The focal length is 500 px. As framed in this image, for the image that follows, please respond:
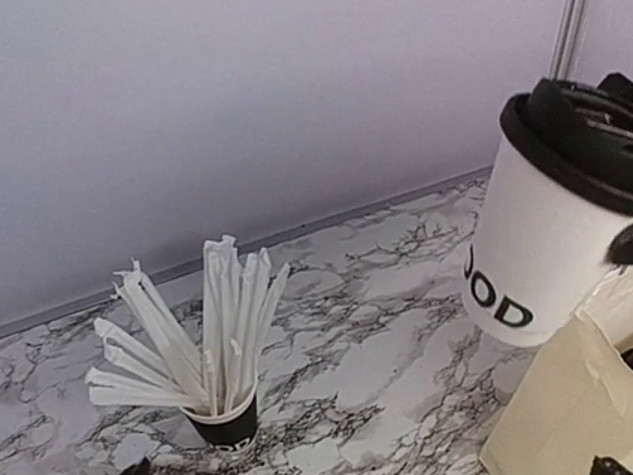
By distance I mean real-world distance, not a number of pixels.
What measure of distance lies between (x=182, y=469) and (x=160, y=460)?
2.9 centimetres

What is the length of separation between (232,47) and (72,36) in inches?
7.87

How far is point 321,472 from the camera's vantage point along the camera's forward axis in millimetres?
499

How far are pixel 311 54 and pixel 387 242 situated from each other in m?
0.308

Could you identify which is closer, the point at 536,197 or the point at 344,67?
the point at 536,197

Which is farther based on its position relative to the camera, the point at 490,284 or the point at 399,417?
the point at 399,417

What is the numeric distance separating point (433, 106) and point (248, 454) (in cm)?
60.4

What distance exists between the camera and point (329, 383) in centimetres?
58.8

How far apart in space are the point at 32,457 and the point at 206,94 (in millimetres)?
499

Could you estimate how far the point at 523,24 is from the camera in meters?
0.779

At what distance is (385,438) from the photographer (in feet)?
1.734

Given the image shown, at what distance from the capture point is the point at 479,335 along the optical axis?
63.4 centimetres

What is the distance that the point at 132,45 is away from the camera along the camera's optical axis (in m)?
0.540

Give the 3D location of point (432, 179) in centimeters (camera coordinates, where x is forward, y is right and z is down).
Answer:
(91.0, 21.3, -10.7)

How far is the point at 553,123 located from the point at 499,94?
753 millimetres

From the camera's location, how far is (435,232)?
0.795m

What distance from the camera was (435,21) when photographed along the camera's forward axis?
0.703m

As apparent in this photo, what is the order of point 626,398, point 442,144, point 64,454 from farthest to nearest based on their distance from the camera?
1. point 442,144
2. point 64,454
3. point 626,398

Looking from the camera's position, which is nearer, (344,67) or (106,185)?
(106,185)

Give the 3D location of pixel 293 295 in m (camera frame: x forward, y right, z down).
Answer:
(0.699, -0.032, 0.080)

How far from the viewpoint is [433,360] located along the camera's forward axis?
1.992 feet

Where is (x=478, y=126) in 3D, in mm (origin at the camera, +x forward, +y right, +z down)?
(883, 297, -207)

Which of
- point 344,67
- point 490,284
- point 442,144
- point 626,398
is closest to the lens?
point 490,284
